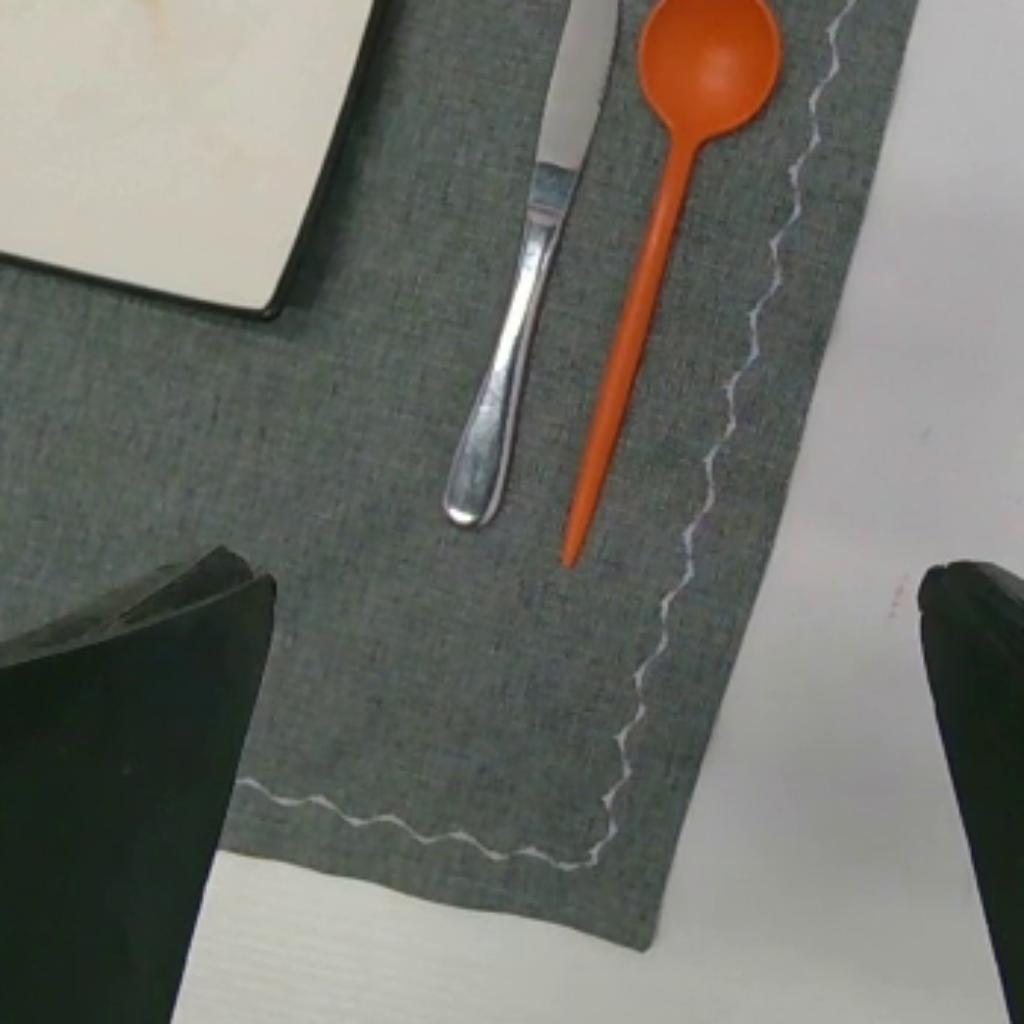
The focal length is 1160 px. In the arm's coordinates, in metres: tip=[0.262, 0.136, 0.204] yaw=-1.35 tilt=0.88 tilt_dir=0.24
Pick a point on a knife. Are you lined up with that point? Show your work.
Knife: at (478, 478)
Where the gripper would land if lowered straight down: (610, 501)
Error right in the picture ≈ -0.040 m
Error up in the picture ≈ 0.006 m
Picture right, in the arm's axes = (cos(yaw), sin(yaw)) = (cos(-1.35), sin(-1.35)) = (0.219, -0.976)
Picture up, in the arm's axes = (-sin(yaw), cos(yaw)) = (0.976, 0.219)
Move = error right × picture right + error up × picture up = -0.040 × (0.219, -0.976) + 0.006 × (0.976, 0.219) = (-0.003, 0.040) m
Goal = tip + move = (0.262, 0.136) + (-0.003, 0.040) = (0.259, 0.176) m
Distance to move = √((-0.003)² + 0.040²) = 0.040 m
Lined up (within 0.02 m)? 0.040 ≥ 0.02, so no
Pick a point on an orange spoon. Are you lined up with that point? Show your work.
Orange spoon: at (713, 36)
Where the gripper would land if lowered straight down: (610, 501)
Error right in the picture ≈ 0.029 m
Error up in the picture ≈ 0.136 m
Picture right, in the arm's axes = (cos(yaw), sin(yaw)) = (cos(-1.35), sin(-1.35)) = (0.219, -0.976)
Picture up, in the arm's axes = (-sin(yaw), cos(yaw)) = (0.976, 0.219)
Move = error right × picture right + error up × picture up = 0.029 × (0.219, -0.976) + 0.136 × (0.976, 0.219) = (0.139, 0.001) m
Goal = tip + move = (0.262, 0.136) + (0.139, 0.001) = (0.401, 0.137) m
Distance to move = √(0.139² + 0.001²) = 0.139 m
Lined up (within 0.02 m)? 0.139 ≥ 0.02, so no
